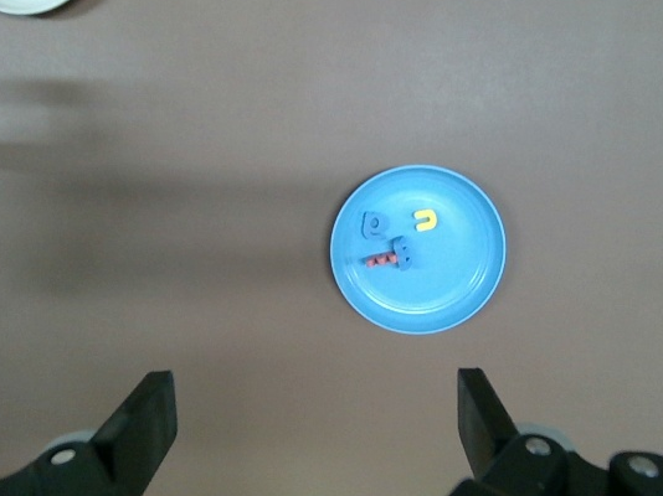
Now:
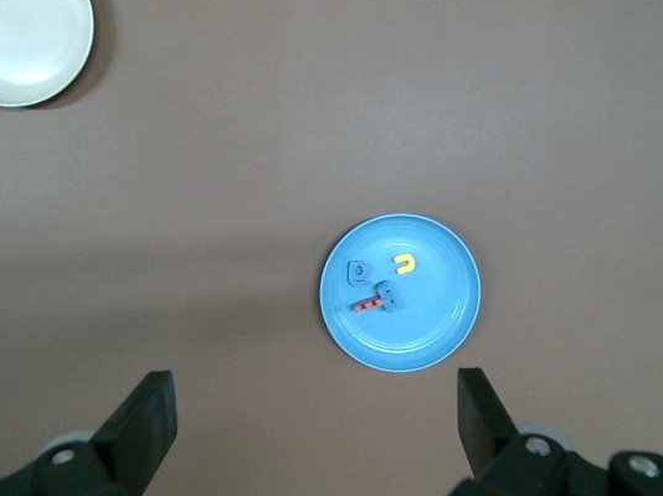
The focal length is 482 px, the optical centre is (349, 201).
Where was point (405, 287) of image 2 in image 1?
[423, 245]
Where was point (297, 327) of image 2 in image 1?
[304, 276]
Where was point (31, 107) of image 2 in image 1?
[38, 16]
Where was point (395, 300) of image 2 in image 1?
[411, 258]
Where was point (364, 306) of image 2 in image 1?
[377, 261]
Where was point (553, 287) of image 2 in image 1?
[586, 261]
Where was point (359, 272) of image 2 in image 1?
[375, 224]
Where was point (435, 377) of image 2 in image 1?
[445, 343]
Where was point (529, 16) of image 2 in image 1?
out of view
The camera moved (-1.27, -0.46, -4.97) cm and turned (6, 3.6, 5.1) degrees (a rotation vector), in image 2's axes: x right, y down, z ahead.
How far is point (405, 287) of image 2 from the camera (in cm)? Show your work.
In image 1: (423, 245)
Lens distortion: small
Corrected for the turn = (423, 245) rotated by (-6, -3.6, -5.1) degrees = (399, 290)
Shift in x = 399 - 405 = -6 px, too small to triangulate
Depth: about 60.8 cm
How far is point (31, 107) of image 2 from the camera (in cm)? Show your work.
In image 1: (38, 16)
Lens distortion: small
Corrected for the turn = (38, 16) rotated by (-6, -3.6, -5.1) degrees = (-9, 95)
Shift in x = -9 - 31 = -40 px
Pixels from centre = -9 - 349 = -358 px
Depth = (focal length * move right - pixels from centre * move ahead) / shift = (482 * (-1.27) - (-358) * (-4.97)) / (-40) = (-612.14 - 1779.26) / (-40) = -2391.4 / (-40) = 59.8 cm
